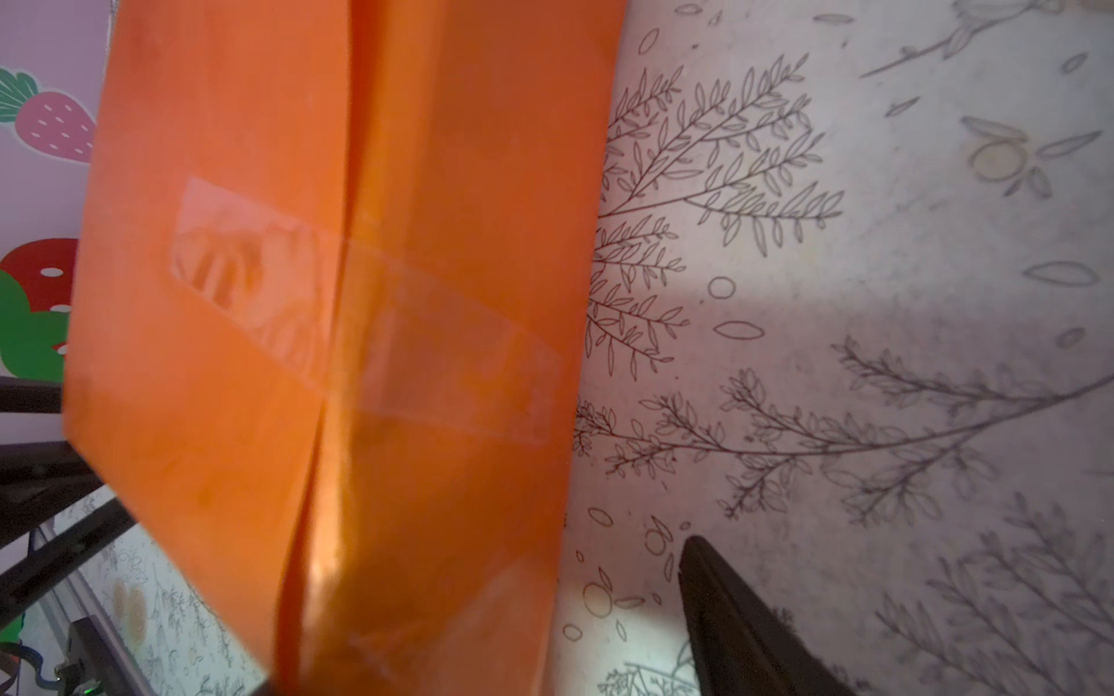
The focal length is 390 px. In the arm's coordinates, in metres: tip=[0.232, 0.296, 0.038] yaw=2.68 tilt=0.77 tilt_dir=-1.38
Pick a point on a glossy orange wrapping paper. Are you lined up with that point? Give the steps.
Glossy orange wrapping paper: at (322, 361)
Going straight down, the gripper lands at: (591, 527)
Error right in the picture ≈ -0.002 m
Error up in the picture ≈ 0.042 m
Picture right, in the arm's axes = (cos(yaw), sin(yaw)) = (cos(2.68), sin(2.68)) = (-0.895, 0.445)
Picture up, in the arm's axes = (-sin(yaw), cos(yaw)) = (-0.445, -0.895)
Move = error right × picture right + error up × picture up = -0.002 × (-0.895, 0.445) + 0.042 × (-0.445, -0.895) = (-0.017, -0.038) m
New position = tip + move = (0.232, 0.296) + (-0.017, -0.038) = (0.215, 0.258) m
Distance to move = √((-0.017)² + (-0.038)²) = 0.042 m
Lined up (within 0.02 m)? 0.042 ≥ 0.02, so no
